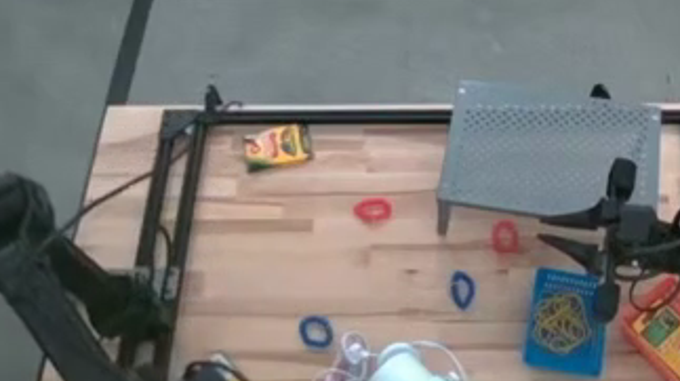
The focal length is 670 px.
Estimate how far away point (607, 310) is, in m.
0.734
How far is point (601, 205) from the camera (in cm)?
77.0
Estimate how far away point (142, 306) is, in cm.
89.7
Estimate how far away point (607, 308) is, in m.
0.735
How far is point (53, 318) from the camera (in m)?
0.646
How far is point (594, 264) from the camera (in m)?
0.751
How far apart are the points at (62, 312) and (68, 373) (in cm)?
6.0
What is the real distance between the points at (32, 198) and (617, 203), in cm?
63.5
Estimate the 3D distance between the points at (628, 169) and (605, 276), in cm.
12.7
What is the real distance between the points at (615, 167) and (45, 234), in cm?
61.8
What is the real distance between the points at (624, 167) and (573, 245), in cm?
10.7
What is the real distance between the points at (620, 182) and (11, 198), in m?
0.652
